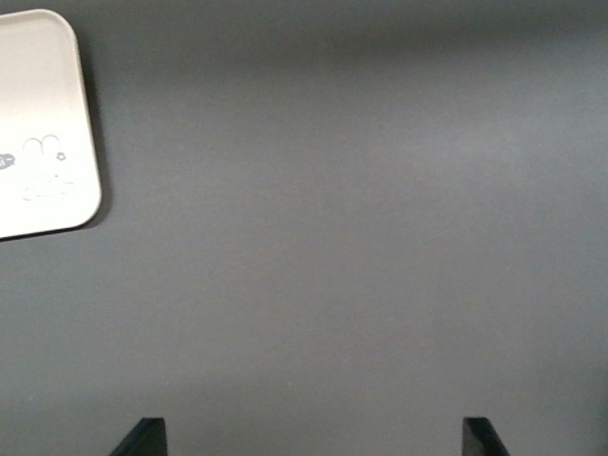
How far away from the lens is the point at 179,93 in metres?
0.53

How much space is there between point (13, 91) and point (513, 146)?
51.7 centimetres

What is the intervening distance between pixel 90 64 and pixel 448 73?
367 millimetres

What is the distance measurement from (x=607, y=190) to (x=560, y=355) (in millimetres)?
173

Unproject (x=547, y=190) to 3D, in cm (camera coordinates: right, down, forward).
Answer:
(24.6, -3.8, 49.5)

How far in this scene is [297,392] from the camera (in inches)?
20.49

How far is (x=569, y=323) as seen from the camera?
492mm

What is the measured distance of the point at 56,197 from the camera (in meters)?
0.54

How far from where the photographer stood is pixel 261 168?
52.4 centimetres

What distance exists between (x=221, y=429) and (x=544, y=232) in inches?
15.47

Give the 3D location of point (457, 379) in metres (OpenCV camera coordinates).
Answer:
(0.159, 0.157, 0.504)

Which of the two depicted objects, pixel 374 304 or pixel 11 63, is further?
pixel 11 63

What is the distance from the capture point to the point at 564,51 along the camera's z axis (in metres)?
0.49

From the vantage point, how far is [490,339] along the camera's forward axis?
0.50m

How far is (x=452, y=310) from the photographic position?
1.655 ft

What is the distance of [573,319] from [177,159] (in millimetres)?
439

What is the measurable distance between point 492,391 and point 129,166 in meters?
0.44

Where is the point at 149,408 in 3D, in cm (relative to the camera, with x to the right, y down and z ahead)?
(-16.5, 19.2, 53.6)

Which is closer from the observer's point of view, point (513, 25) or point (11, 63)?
point (513, 25)

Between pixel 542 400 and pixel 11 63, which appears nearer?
pixel 542 400

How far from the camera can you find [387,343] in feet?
1.68
